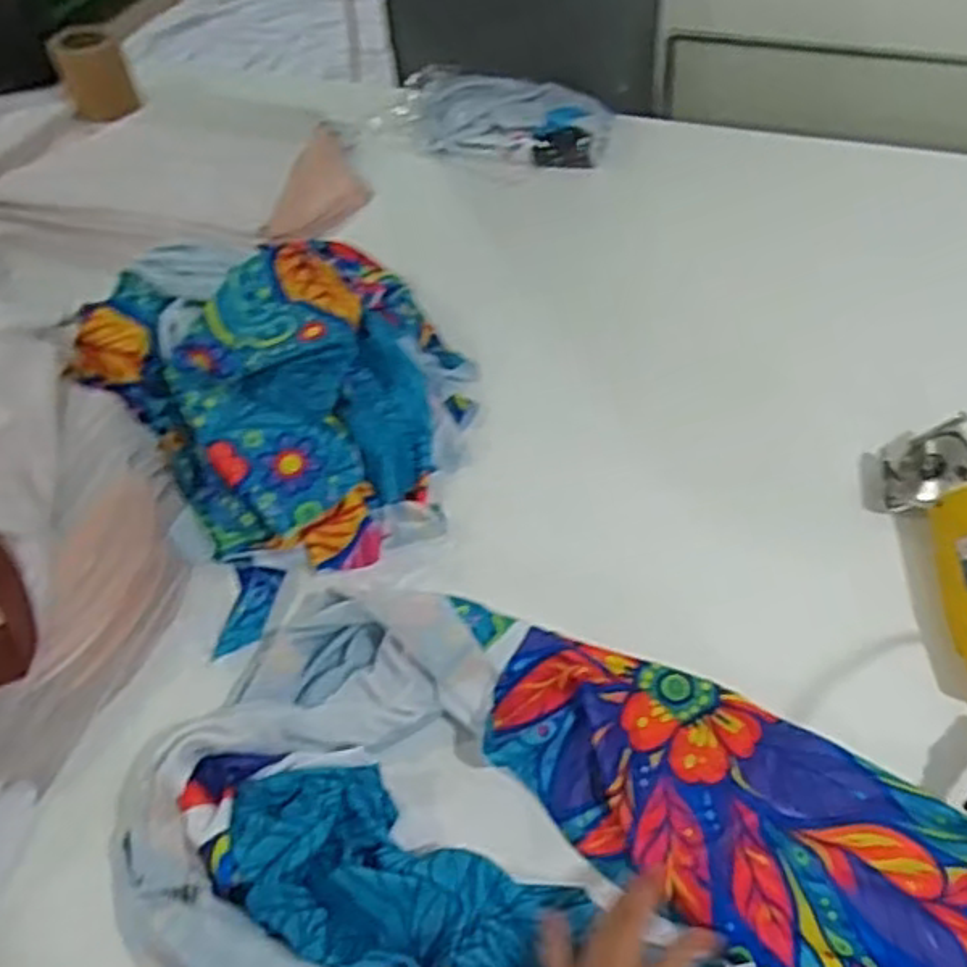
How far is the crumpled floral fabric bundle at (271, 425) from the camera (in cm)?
82.7
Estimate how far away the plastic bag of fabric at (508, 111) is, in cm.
115.6
